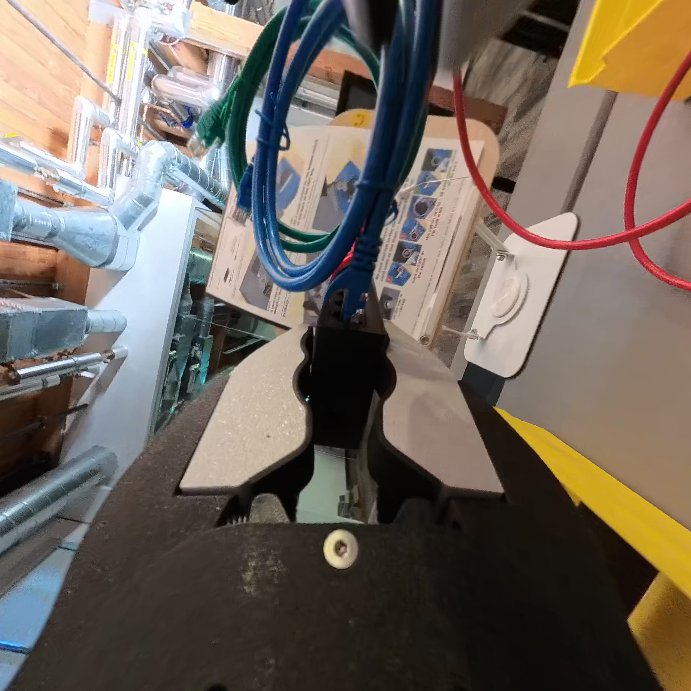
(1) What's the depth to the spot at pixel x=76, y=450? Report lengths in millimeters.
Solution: 2832 mm
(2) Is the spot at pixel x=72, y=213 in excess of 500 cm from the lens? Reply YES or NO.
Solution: NO
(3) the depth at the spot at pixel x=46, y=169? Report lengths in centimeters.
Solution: 170.1 cm
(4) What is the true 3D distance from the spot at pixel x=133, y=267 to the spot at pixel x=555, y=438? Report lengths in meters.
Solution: 3.211 m
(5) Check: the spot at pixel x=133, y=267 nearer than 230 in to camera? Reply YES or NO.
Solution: YES
